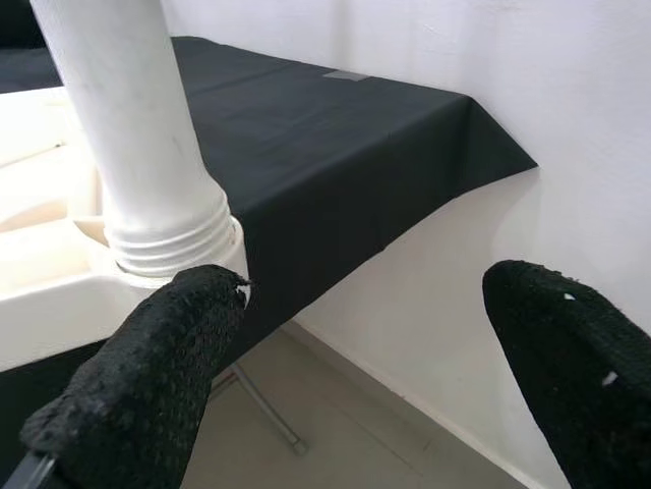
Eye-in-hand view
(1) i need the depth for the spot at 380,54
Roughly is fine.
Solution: 57 cm
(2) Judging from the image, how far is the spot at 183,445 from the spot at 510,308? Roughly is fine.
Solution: 7 cm
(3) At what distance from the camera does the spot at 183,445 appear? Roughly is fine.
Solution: 7 cm
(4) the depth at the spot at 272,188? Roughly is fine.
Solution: 33 cm
